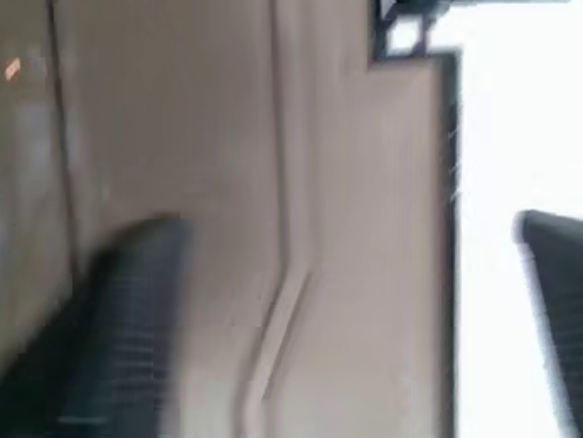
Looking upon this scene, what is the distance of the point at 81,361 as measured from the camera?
6.5 cm

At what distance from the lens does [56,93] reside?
13.7 cm

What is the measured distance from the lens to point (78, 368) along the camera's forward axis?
0.210ft

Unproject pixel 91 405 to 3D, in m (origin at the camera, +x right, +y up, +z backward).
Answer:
(-0.019, -0.018, -0.062)

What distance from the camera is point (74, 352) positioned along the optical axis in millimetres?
66

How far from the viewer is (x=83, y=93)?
0.138 m

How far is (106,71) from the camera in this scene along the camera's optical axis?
138 millimetres

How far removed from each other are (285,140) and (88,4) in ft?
0.166

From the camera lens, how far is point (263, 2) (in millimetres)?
139

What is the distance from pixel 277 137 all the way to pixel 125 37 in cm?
3.9

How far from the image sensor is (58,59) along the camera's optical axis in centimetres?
13.5

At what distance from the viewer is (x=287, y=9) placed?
141 millimetres

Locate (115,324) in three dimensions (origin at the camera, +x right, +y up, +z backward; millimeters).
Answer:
(-19, -11, -70)

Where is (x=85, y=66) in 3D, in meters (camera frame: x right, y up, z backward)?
(-0.044, 0.032, -0.137)
